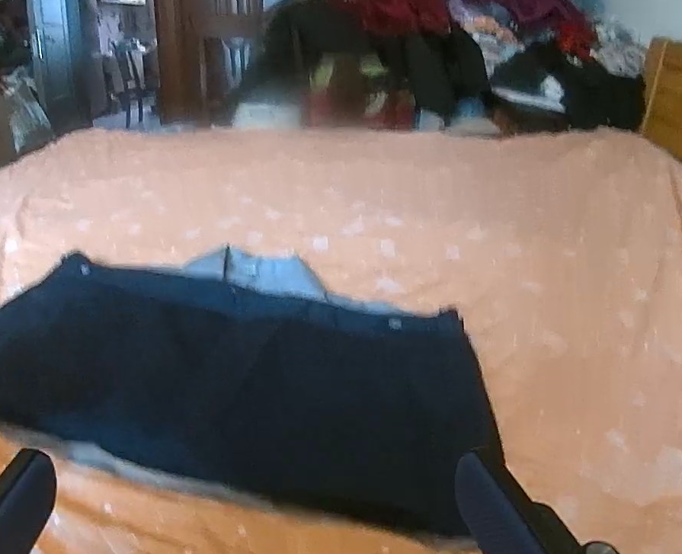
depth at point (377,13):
1.48 m
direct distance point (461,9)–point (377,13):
0.37 m
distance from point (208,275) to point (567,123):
1.28 m
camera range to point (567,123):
1.33 m
